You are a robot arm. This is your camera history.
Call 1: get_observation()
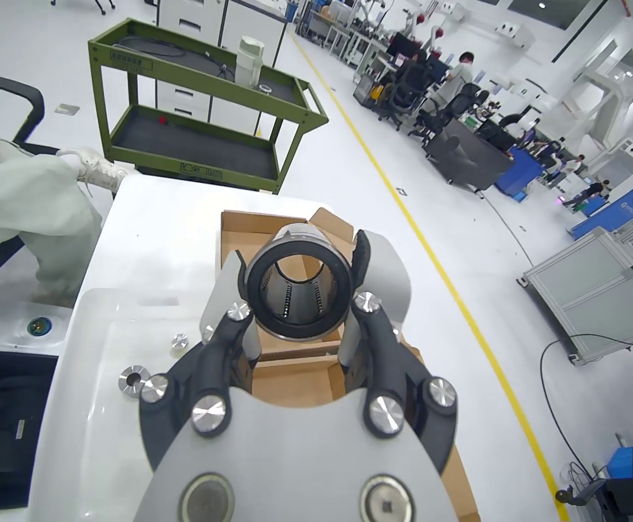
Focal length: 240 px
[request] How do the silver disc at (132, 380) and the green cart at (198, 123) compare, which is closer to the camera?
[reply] The silver disc is the nearer one.
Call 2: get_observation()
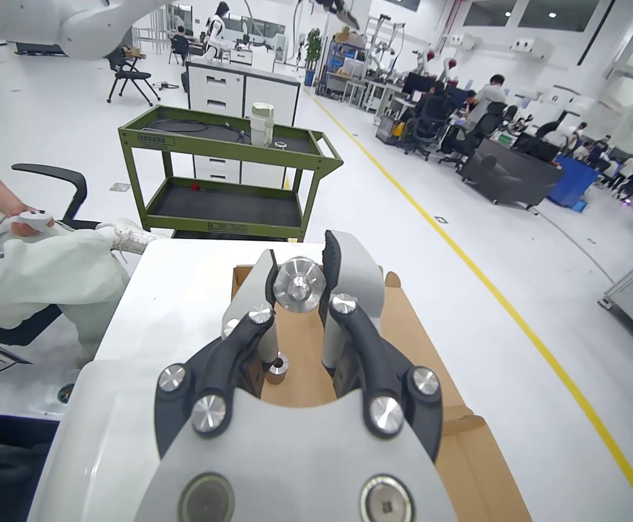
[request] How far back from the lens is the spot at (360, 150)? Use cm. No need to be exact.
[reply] The camera is 359 centimeters from the spot at (360, 150).
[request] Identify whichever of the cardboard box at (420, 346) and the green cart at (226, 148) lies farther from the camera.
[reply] Probably the green cart.
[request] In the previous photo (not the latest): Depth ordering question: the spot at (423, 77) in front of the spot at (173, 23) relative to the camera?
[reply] No
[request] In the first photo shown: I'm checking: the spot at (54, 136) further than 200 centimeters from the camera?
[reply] No
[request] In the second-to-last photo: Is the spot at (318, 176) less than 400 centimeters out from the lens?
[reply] Yes
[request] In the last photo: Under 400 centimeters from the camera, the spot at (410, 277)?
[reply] Yes
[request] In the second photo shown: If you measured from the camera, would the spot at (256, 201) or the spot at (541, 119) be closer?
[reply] Looks like the spot at (256, 201).
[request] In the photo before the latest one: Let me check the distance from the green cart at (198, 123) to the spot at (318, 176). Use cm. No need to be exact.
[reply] roughly 114 centimeters
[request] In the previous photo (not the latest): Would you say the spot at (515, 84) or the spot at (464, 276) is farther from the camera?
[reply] The spot at (515, 84) is further.
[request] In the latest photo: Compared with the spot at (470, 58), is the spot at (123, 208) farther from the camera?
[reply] No
